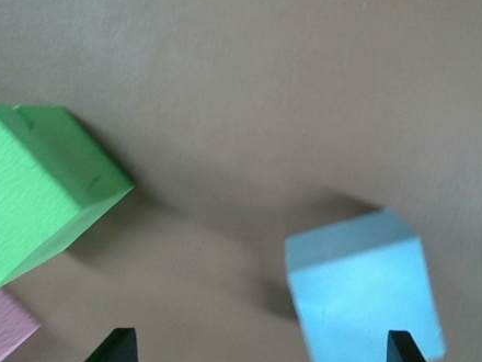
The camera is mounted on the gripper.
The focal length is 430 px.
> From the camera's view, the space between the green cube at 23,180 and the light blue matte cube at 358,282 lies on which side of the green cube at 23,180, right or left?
right
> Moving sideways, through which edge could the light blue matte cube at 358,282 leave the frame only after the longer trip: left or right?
left
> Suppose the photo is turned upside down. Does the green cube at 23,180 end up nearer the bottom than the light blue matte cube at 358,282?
yes
